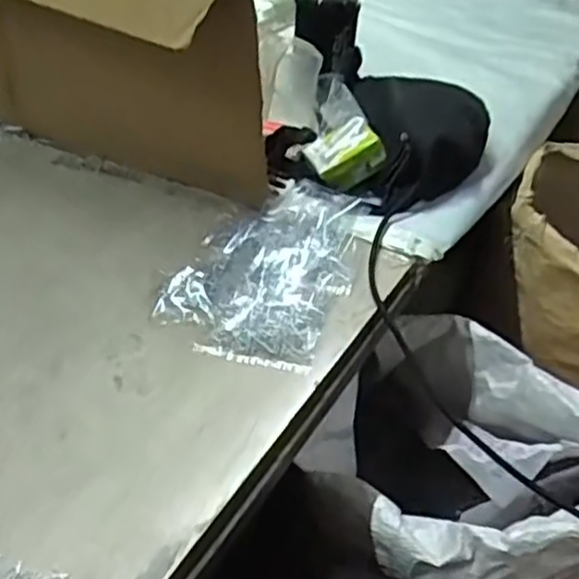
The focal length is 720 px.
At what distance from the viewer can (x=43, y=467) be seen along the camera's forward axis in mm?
478

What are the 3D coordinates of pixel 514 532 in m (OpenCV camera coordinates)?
(0.179, 0.193, 0.583)

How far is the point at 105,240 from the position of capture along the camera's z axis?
2.296 feet

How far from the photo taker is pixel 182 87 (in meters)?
0.70

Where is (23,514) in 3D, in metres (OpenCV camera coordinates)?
(-0.166, 0.141, 0.450)

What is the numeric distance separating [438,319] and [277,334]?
0.830 feet

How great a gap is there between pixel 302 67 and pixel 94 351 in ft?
1.55

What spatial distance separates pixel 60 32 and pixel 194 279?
1.156 feet

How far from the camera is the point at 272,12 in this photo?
4.023 feet

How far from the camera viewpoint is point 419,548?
1.965 ft

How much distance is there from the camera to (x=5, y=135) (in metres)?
0.87

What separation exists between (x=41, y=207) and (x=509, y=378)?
0.51 meters

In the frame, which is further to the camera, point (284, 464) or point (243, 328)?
point (243, 328)

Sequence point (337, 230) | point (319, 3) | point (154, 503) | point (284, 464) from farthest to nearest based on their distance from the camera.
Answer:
point (319, 3), point (337, 230), point (284, 464), point (154, 503)

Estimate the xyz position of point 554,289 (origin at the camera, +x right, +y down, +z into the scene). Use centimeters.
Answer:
(30.0, 0.0, 82.8)

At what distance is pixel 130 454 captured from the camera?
48.9 centimetres

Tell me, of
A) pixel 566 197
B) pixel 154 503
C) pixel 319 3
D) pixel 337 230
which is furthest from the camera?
pixel 566 197

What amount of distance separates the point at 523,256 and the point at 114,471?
572 mm

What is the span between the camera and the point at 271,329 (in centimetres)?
58.7

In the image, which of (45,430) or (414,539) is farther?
(414,539)

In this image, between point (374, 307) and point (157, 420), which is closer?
point (157, 420)

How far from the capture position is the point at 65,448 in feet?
1.61

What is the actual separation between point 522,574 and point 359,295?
258 millimetres
